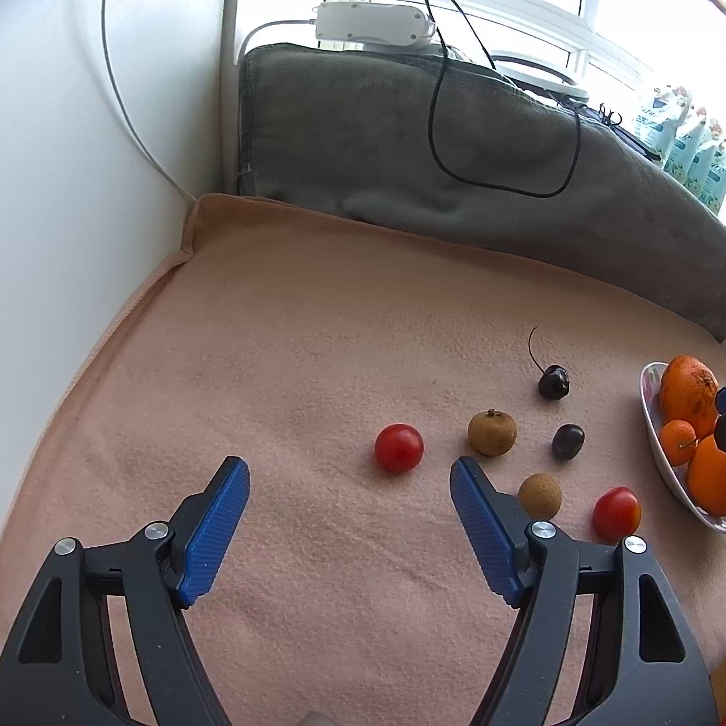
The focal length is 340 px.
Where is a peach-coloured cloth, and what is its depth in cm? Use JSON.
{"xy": [302, 331], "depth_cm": 23.7}
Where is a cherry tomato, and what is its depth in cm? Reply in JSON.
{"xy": [399, 444], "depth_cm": 16.8}
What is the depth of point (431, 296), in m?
0.282
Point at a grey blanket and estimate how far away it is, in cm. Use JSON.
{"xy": [333, 137], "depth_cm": 28.0}
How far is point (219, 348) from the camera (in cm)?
21.7
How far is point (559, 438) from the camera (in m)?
0.186
